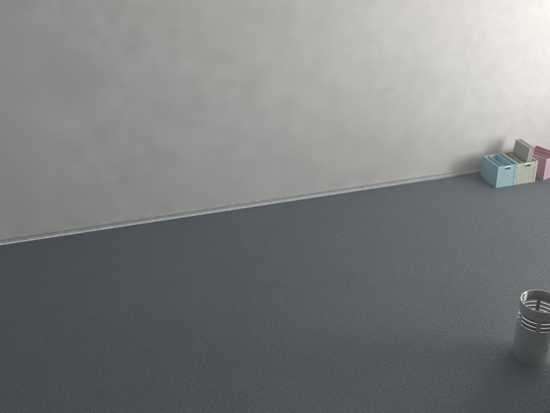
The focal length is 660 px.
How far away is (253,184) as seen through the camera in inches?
210

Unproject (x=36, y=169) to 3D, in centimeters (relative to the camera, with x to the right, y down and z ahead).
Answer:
(-175, -27, 485)

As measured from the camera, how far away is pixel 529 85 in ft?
18.2

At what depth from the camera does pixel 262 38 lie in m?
4.82

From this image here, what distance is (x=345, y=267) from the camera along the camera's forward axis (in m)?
4.54

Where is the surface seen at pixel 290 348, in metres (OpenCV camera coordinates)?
(0.09, 0.82, 3.81)

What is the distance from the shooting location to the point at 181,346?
386 centimetres

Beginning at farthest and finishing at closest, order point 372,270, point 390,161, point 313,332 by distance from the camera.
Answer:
1. point 390,161
2. point 372,270
3. point 313,332

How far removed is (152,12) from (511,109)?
3.10m

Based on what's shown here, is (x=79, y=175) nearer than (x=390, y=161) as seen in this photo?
Yes

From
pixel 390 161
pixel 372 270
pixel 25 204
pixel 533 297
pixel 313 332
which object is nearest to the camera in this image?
pixel 533 297

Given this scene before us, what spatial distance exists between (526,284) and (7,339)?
3283mm

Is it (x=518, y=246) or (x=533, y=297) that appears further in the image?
(x=518, y=246)

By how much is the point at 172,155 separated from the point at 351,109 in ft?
4.79

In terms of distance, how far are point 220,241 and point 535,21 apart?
10.1ft

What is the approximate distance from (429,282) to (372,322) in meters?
0.59

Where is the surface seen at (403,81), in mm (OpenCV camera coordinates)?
(1025, -998, 5258)

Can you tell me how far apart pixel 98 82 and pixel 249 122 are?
115 cm

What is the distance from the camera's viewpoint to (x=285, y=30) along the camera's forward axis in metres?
4.84

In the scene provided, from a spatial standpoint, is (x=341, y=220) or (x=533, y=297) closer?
(x=533, y=297)

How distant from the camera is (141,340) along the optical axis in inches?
155

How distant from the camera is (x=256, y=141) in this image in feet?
17.0

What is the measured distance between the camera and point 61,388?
11.8ft
